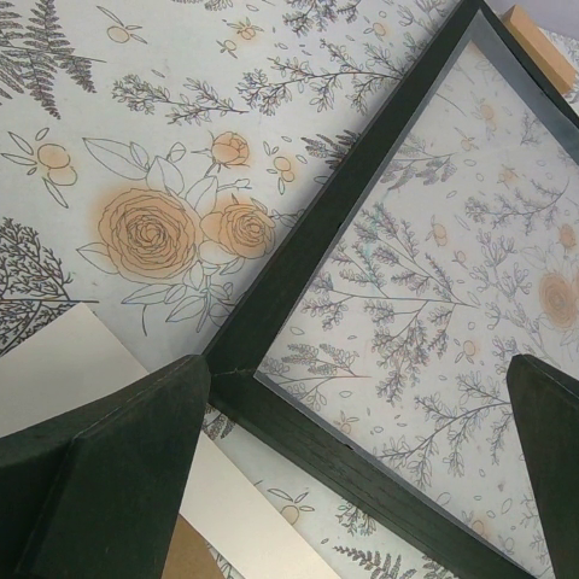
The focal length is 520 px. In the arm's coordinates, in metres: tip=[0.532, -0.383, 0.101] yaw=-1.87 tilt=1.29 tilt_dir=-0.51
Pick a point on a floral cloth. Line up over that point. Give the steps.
Floral cloth: at (104, 141)
Going straight down, the gripper lands at: (260, 393)
Gap right in the image ≈ -0.070 m
Gap up in the image ≈ 0.096 m
Image right, in the arm's axes = (cos(yaw), sin(yaw)) = (cos(-1.87), sin(-1.87)) = (-0.295, -0.956)
Image up, in the arm's axes = (-sin(yaw), cos(yaw)) = (0.956, -0.295)
Move = gap right * image right + gap up * image up = -0.070 * (-0.295, -0.956) + 0.096 * (0.956, -0.295) = (0.112, 0.039) m
New position = tip + move = (0.532, -0.383) + (0.112, 0.039) = (0.644, -0.344) m
Distance to move = sqrt(0.112^2 + 0.039^2) = 0.119 m
Lined up to begin with (within 0.02 m)? 0.119 >= 0.02, so no
